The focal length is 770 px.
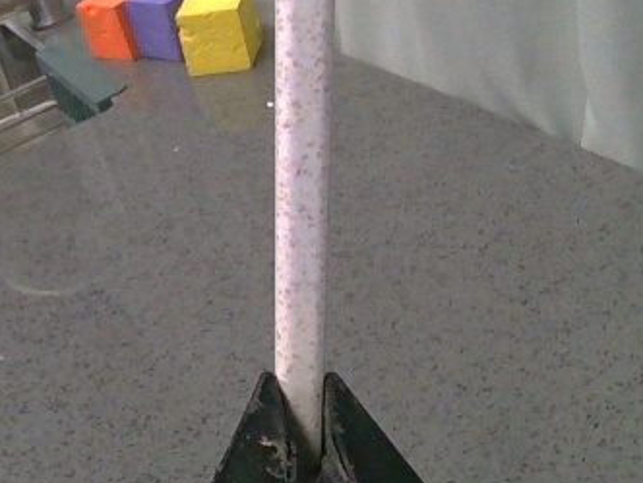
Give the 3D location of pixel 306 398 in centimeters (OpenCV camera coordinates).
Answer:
(-0.2, 1.8, 9.2)

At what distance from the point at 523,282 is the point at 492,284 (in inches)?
0.61

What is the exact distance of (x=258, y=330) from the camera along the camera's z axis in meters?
0.425

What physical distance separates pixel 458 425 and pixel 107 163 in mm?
374

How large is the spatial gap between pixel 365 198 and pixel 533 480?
227 mm

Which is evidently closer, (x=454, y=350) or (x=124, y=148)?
(x=454, y=350)

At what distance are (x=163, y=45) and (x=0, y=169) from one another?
0.650ft

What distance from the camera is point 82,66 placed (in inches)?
29.77

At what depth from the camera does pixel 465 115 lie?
570mm

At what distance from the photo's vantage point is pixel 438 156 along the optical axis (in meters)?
0.533

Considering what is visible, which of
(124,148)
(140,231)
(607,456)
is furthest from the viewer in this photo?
(124,148)

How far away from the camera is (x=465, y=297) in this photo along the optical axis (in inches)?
16.57

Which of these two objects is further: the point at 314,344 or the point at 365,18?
the point at 365,18

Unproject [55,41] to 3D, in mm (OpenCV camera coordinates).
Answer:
(-302, -227, 841)

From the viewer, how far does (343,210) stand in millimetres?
504

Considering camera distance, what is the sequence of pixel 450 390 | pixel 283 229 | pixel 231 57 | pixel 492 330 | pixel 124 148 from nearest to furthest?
pixel 283 229 → pixel 450 390 → pixel 492 330 → pixel 124 148 → pixel 231 57

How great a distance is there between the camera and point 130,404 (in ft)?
1.294

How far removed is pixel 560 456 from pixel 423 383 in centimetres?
7.0

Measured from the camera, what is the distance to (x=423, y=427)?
14.08 inches

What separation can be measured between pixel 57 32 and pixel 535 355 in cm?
69.4

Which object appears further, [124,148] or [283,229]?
[124,148]

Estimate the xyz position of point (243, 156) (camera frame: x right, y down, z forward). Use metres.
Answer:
(-0.060, -0.064, 0.578)

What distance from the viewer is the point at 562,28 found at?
481mm
